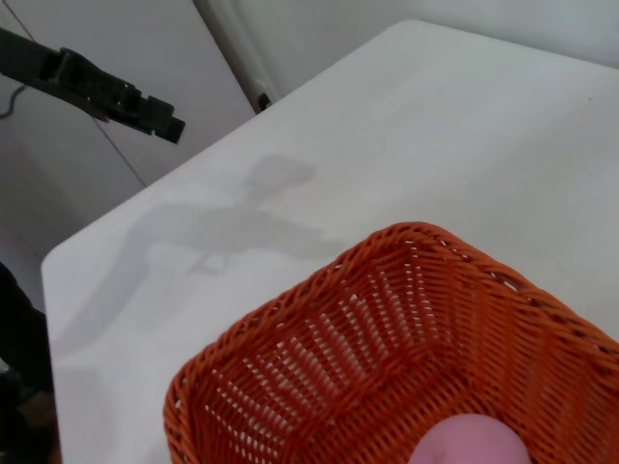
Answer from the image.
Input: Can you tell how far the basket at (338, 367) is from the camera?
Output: Approximately 0.421 m.
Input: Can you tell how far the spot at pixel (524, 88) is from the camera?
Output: Approximately 0.631 m.
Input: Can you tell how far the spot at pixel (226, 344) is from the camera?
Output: Approximately 0.375 m.
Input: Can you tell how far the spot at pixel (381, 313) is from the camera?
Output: Approximately 0.418 m.
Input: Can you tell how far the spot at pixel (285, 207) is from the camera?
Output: Approximately 0.662 m.
